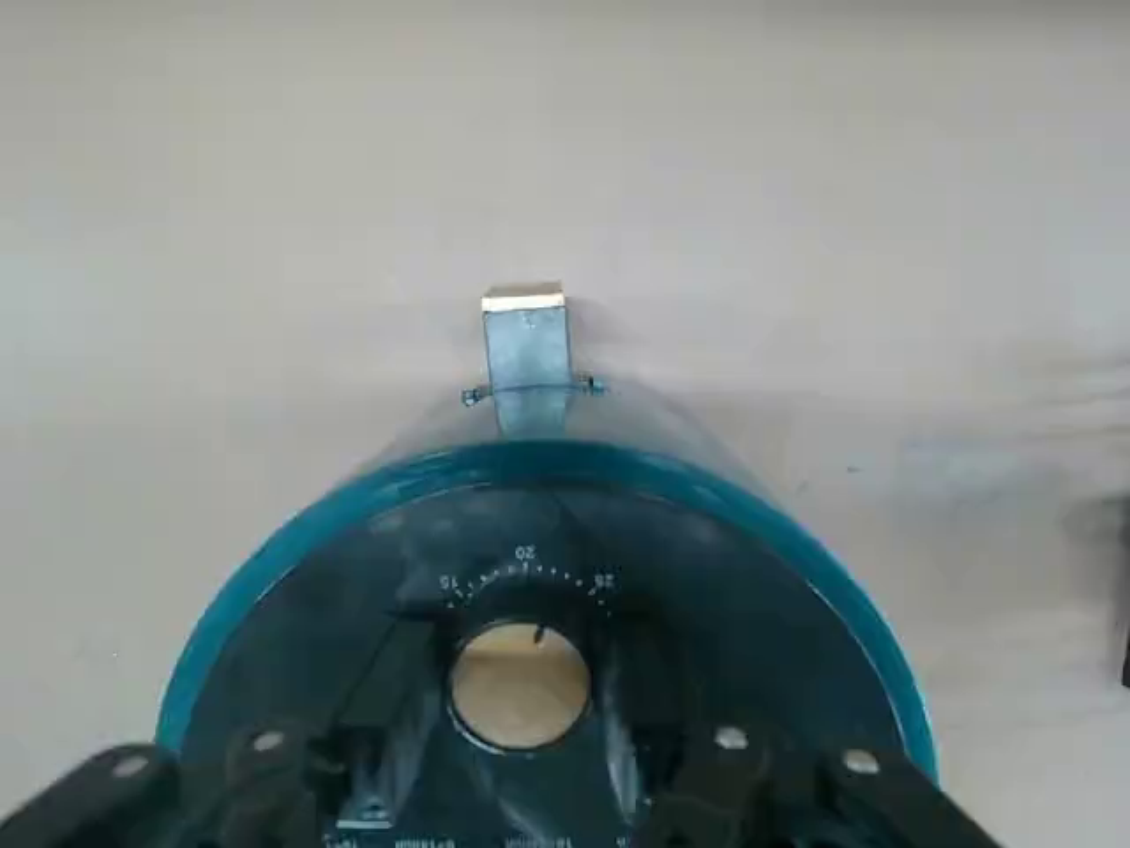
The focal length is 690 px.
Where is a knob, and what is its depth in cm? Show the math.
Position in the image: (521, 686)
Endpoints: (451, 685), (590, 685)
Size in pixels = 590 − 451 = 139 px
Real size ≈ 3.1 cm
Distance = focal length × real size / size in pixels = 690 × 3.1 / 139 = 15.4 cm
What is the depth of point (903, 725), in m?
0.174
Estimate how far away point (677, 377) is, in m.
0.422
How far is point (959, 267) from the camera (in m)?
0.411
